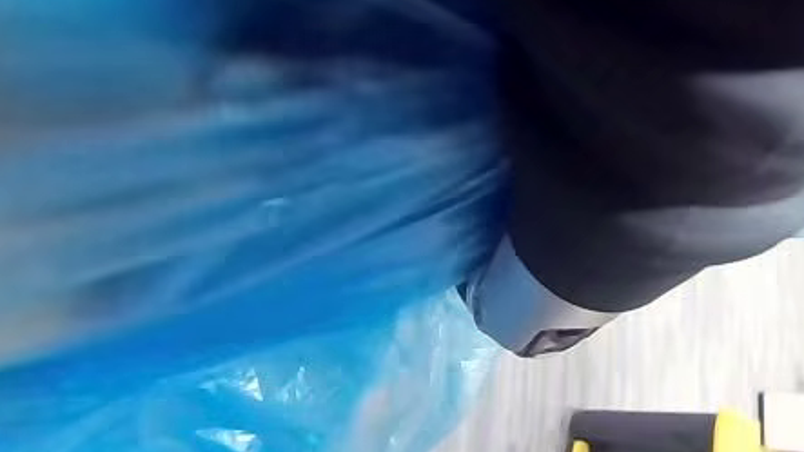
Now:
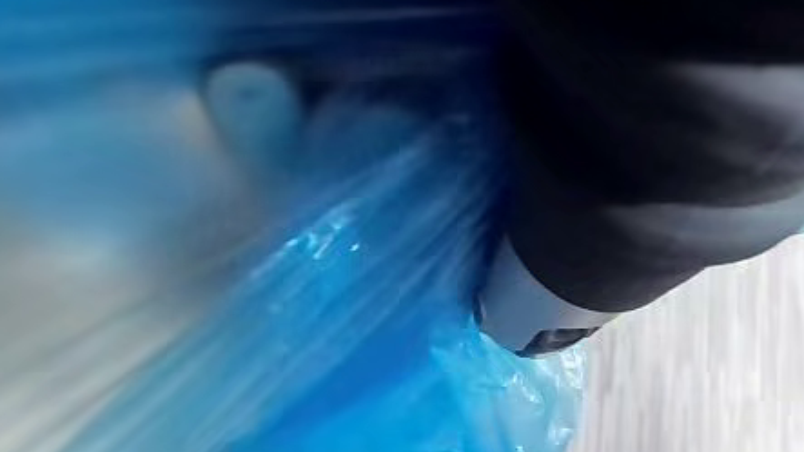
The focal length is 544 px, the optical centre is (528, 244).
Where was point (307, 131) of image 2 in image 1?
moved
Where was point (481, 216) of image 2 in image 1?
moved
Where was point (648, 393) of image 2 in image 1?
hidden
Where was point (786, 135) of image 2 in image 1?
on the gripper
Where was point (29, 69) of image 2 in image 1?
out of view
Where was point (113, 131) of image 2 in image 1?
out of view
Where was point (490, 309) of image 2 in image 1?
on the gripper
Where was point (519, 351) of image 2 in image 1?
on the gripper
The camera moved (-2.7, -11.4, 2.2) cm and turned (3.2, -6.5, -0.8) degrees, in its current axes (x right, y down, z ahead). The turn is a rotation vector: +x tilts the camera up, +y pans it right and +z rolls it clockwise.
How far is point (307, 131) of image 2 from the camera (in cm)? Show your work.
Same point in image 1: it moved, so can't triangulate
Depth by eye ≈ 6.3 cm
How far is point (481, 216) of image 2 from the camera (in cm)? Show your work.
Same point in image 1: it moved, so can't triangulate
Depth by eye ≈ 7.8 cm
